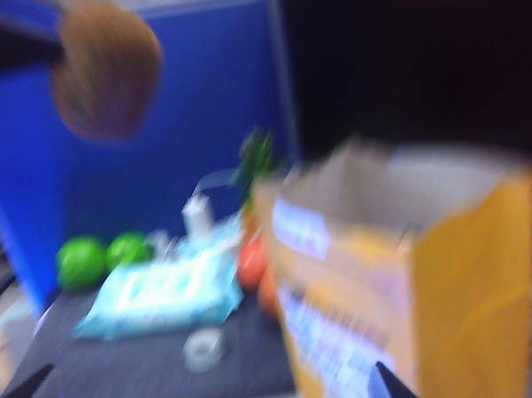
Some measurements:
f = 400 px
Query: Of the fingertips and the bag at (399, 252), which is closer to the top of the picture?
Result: the bag at (399, 252)
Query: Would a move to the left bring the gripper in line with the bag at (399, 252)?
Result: no
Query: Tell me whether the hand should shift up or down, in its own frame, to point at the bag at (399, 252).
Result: down
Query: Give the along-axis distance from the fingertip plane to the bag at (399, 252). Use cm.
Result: 8.7 centimetres
